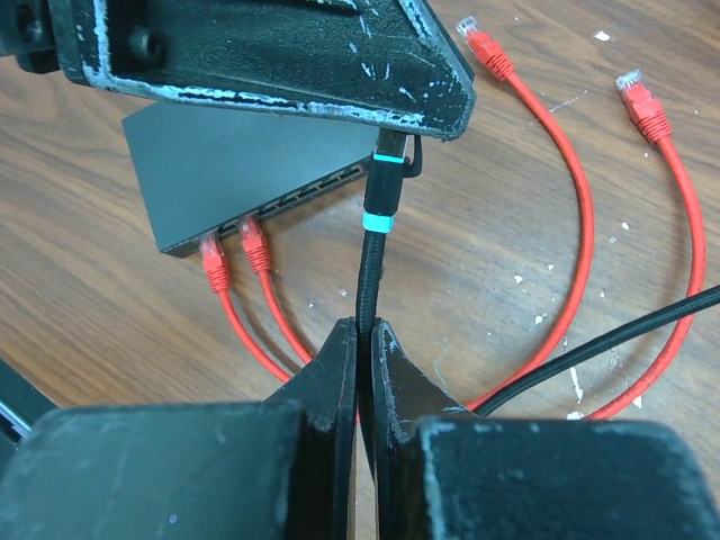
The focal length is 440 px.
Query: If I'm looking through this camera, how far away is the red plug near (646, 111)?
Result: About 9.8 in from the camera.
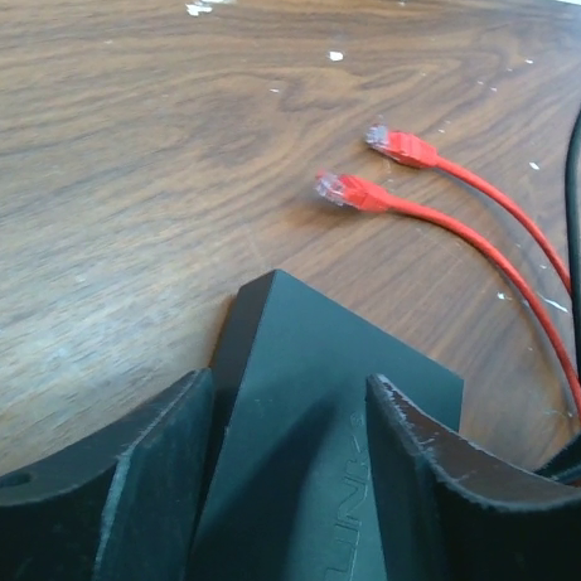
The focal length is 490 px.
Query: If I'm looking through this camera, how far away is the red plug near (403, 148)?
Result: About 10.0 in from the camera.
